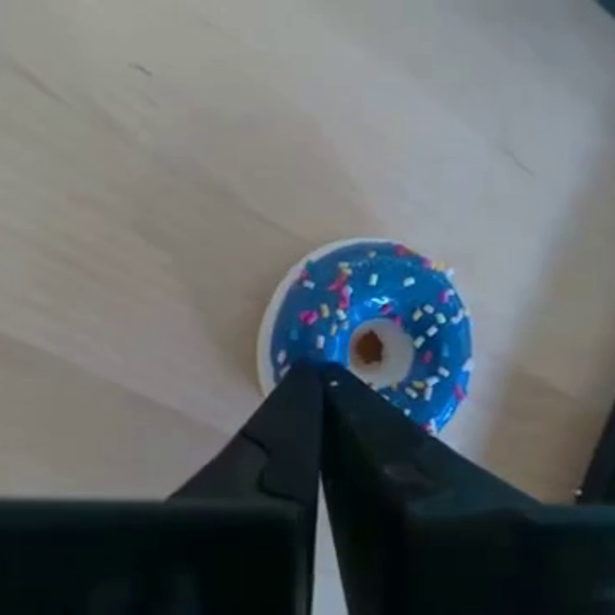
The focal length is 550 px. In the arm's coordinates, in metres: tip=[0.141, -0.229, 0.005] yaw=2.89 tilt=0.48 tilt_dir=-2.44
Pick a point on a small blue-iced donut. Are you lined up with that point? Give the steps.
Small blue-iced donut: pixel (364, 313)
Going straight down, the gripper lands at: (284, 387)
Gap right in the image ≈ 0.010 m
Gap up in the image ≈ 0.017 m
Image right, in the arm's axes = (cos(yaw), sin(yaw)) = (cos(2.89), sin(2.89)) = (-0.969, 0.249)
Image up, in the arm's axes = (-sin(yaw), cos(yaw)) = (-0.249, -0.969)
Move = gap right × image right + gap up × image up = 0.010 × (-0.969, 0.249) + 0.017 × (-0.249, -0.969) = (-0.014, -0.014) m
Goal = tip + move = (0.141, -0.229) + (-0.014, -0.014) = (0.127, -0.243) m
Distance to move = √((-0.014)² + (-0.014)²) = 0.01980 m
Lined up (within 0.02 m)? 0.01980 < 0.02, so yes
